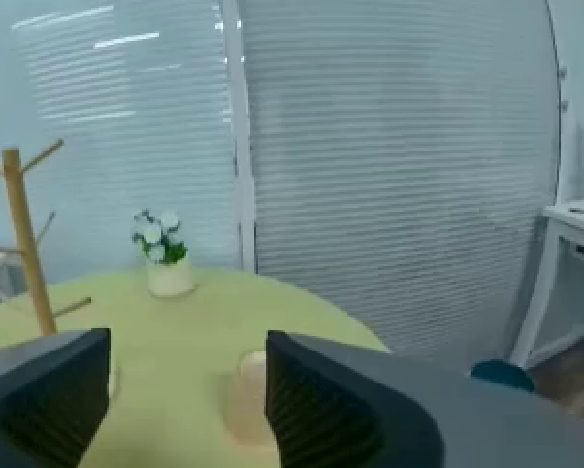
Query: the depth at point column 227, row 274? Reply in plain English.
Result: Somewhere near 69.0 cm.
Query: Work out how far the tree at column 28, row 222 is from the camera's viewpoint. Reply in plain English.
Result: Approximately 23.8 cm.
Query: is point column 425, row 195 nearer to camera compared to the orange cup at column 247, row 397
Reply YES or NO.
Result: NO.
